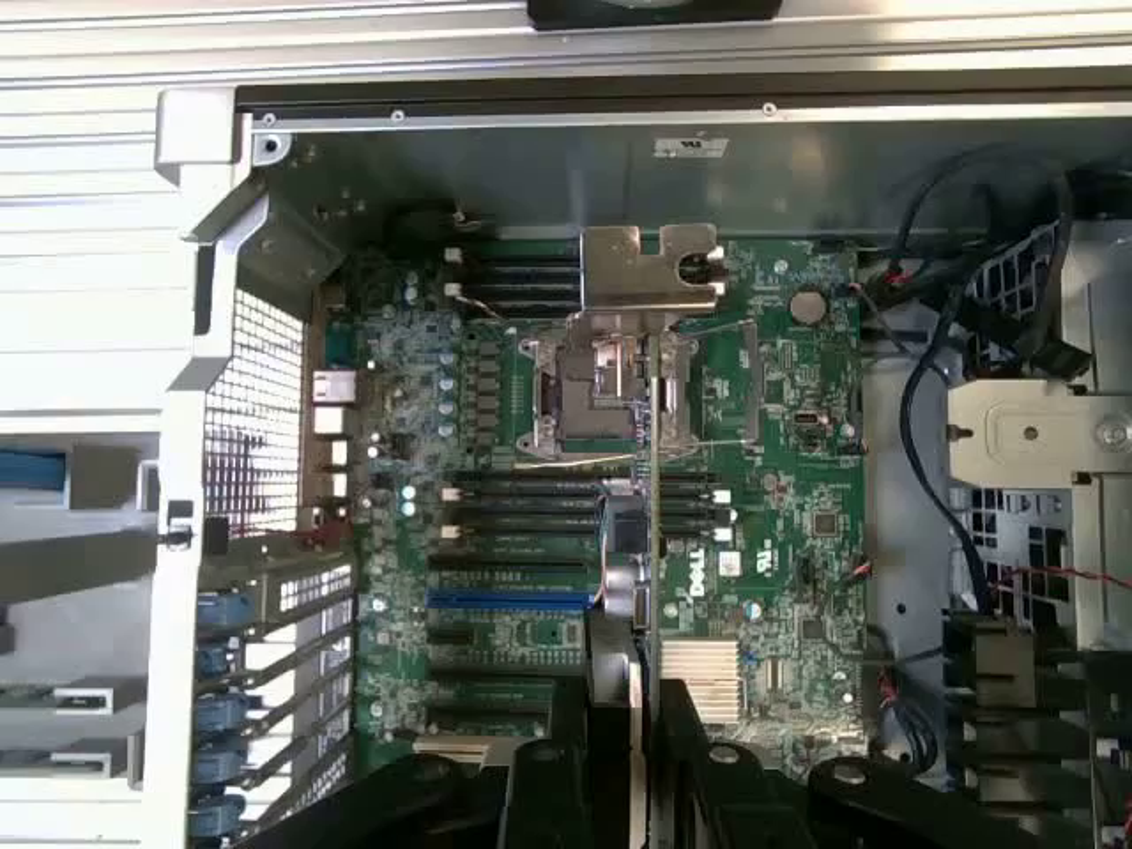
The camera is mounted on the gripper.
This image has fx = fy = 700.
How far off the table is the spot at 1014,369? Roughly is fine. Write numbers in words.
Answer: Three inches.
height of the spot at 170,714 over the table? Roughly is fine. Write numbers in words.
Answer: Six inches.
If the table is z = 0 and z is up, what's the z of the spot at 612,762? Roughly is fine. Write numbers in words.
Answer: Eleven inches.
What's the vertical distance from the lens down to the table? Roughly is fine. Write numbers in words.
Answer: Sixteen inches.
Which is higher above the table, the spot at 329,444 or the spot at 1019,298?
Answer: The spot at 1019,298.
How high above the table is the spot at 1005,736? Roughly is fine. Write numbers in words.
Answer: Three inches.
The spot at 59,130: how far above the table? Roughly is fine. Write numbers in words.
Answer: Zero inches.
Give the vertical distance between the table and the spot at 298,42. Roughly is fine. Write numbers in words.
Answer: Zero inches.
